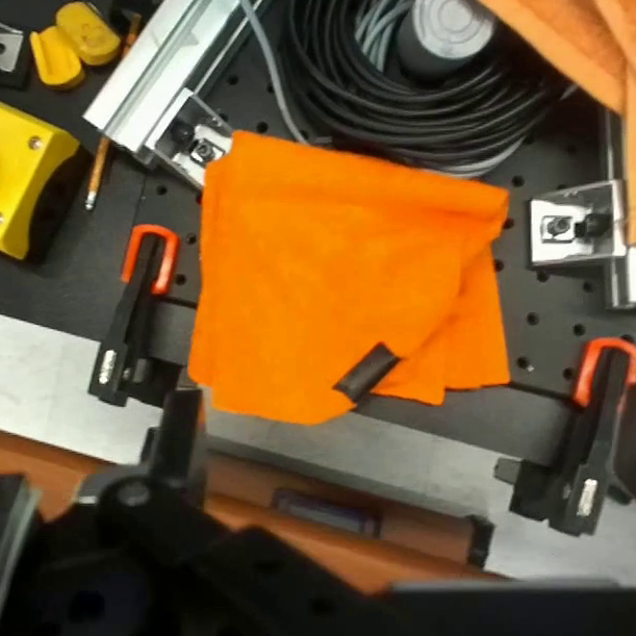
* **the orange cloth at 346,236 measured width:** 16.8 cm
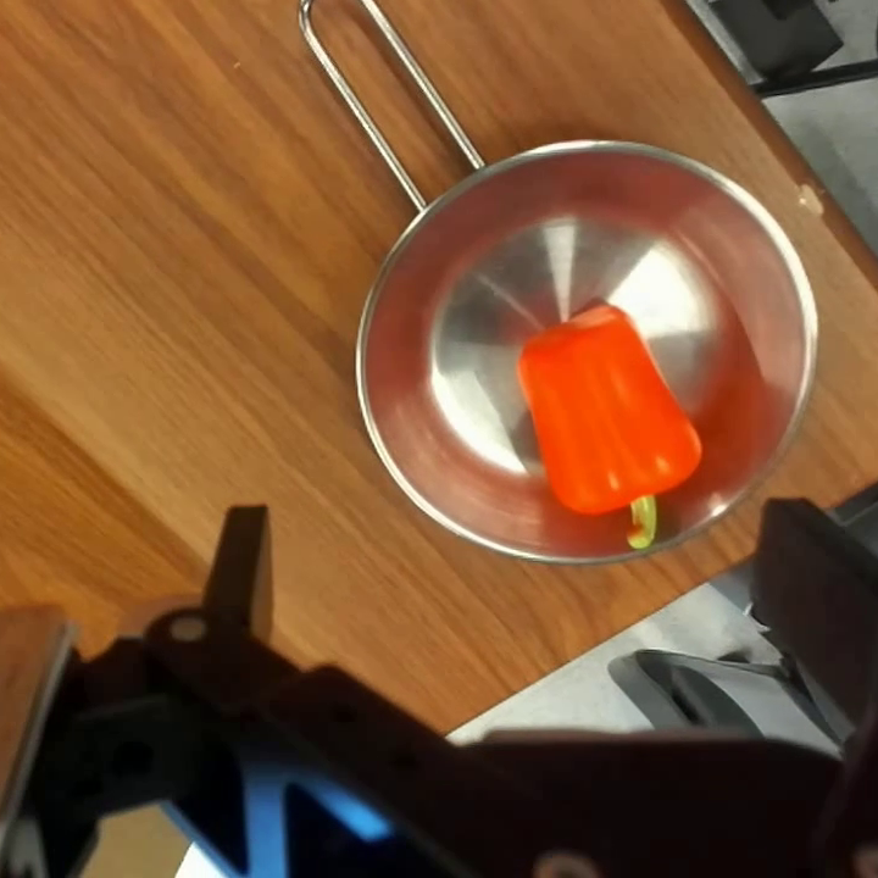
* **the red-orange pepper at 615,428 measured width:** 4.1 cm
